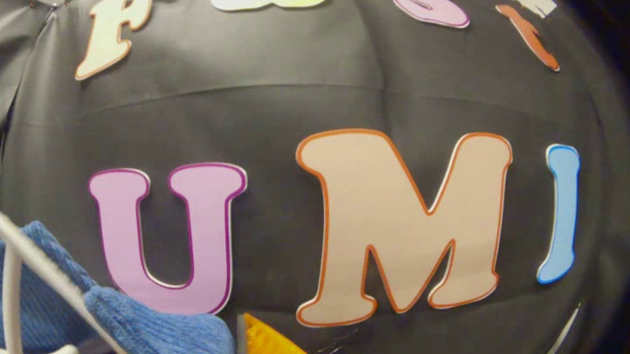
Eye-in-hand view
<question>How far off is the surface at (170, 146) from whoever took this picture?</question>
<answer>around 0.391 metres</answer>
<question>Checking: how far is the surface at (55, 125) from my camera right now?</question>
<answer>around 0.399 metres</answer>
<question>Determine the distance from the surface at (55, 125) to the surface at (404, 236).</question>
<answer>around 0.713 metres</answer>
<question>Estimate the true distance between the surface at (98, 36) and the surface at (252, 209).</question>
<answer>around 0.629 metres</answer>
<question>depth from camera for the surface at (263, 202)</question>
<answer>around 0.372 metres</answer>
